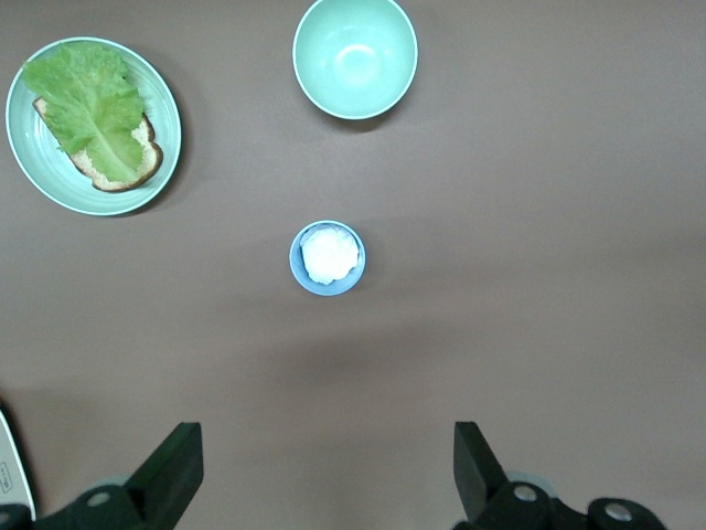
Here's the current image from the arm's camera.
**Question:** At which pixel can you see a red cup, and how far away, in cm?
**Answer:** I don't see a red cup.

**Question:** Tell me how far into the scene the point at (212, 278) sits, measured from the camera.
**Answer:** 54.9 cm.

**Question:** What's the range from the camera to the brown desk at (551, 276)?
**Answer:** 55.4 cm.

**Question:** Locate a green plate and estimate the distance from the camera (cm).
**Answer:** (39, 152), 50.9 cm

